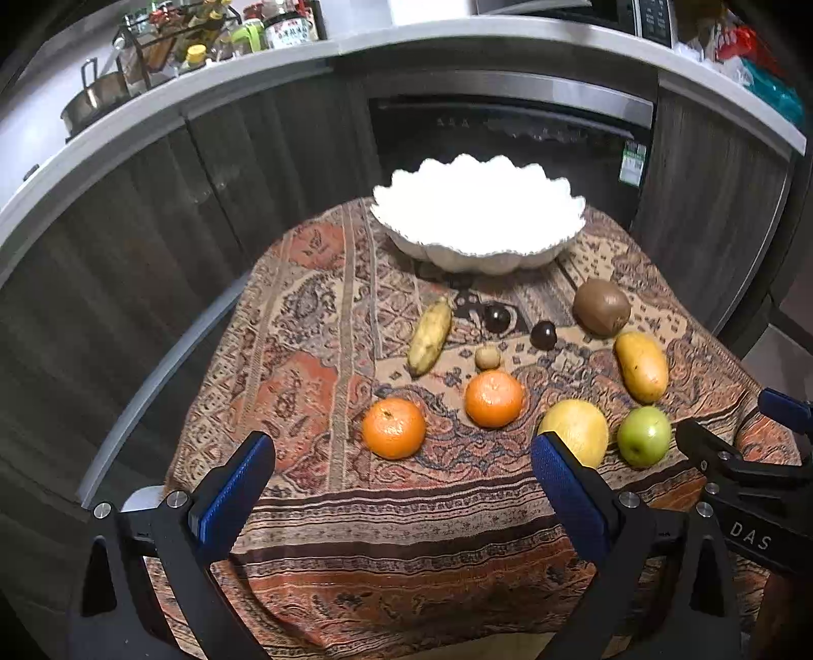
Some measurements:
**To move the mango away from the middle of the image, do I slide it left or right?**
right

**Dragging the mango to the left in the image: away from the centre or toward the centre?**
toward the centre

